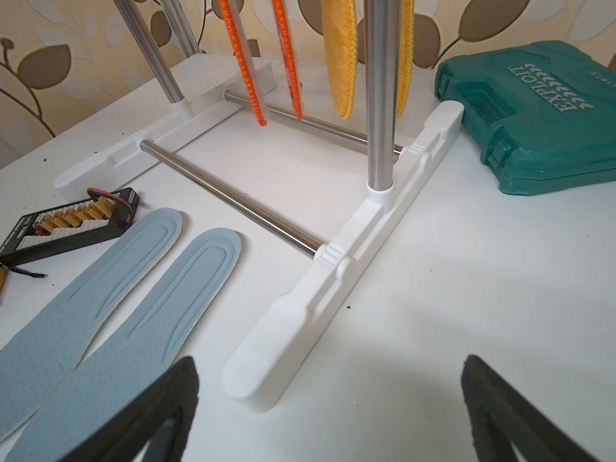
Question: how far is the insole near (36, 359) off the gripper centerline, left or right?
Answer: 0.271 m left.

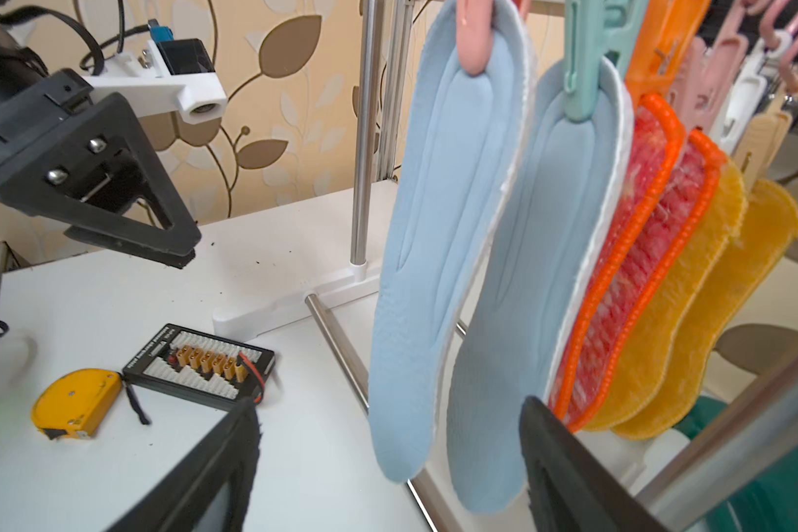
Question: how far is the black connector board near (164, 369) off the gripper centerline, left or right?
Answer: 0.250 m left.

